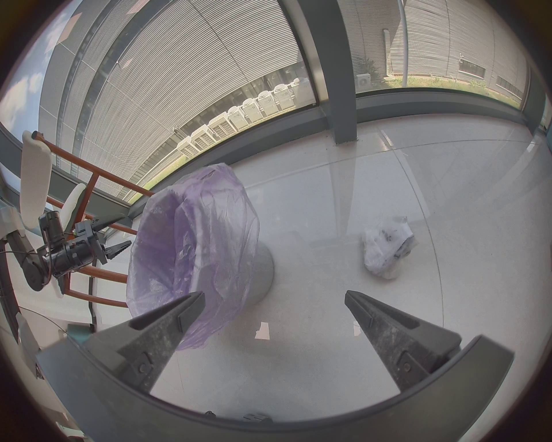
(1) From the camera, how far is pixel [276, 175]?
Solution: Approximately 43.2 cm.
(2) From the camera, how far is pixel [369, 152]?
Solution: Approximately 33.5 cm.
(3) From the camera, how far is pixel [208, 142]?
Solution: Approximately 53.1 cm.
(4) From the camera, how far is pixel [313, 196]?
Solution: Approximately 36.3 cm.
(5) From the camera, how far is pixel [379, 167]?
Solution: Approximately 31.3 cm.
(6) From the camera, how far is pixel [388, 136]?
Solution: Approximately 32.3 cm.
